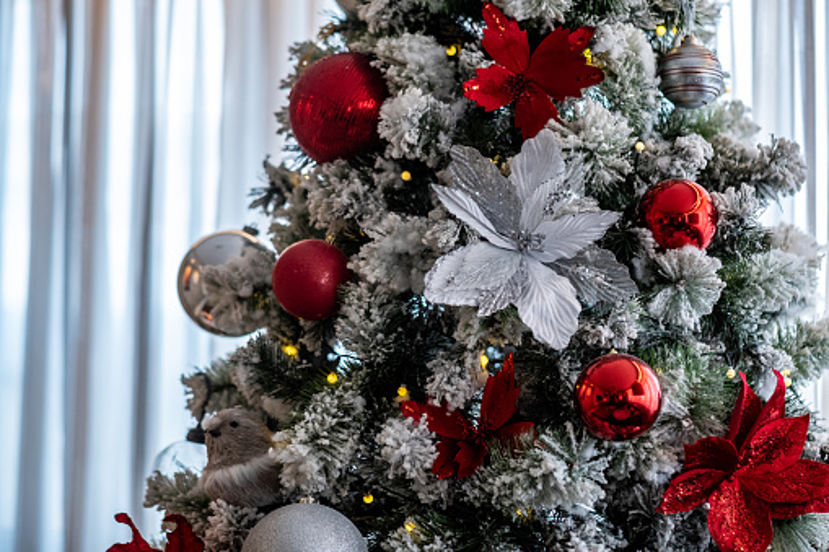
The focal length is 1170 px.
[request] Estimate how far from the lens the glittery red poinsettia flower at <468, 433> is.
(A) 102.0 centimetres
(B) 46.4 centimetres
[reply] A
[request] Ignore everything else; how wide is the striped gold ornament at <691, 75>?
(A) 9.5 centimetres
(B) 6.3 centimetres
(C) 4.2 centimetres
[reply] B
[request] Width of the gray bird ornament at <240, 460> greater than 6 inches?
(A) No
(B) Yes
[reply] A
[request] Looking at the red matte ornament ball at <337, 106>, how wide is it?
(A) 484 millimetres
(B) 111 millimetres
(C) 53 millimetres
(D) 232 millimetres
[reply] B
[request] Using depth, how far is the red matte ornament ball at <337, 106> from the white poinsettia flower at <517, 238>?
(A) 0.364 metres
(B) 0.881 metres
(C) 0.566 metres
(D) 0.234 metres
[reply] D
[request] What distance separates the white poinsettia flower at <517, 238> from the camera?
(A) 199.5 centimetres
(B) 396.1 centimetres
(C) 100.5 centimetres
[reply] C
